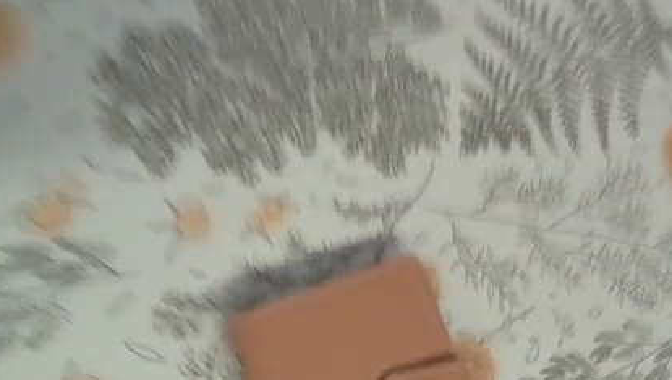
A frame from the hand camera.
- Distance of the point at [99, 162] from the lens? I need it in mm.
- 262 mm
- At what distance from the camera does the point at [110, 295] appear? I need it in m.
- 0.252 m
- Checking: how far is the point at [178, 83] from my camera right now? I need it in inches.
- 10.9 in
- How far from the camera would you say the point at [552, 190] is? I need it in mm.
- 317 mm
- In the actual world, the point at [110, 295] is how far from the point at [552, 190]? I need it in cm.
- 19.3 cm
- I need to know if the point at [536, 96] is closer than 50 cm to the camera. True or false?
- True
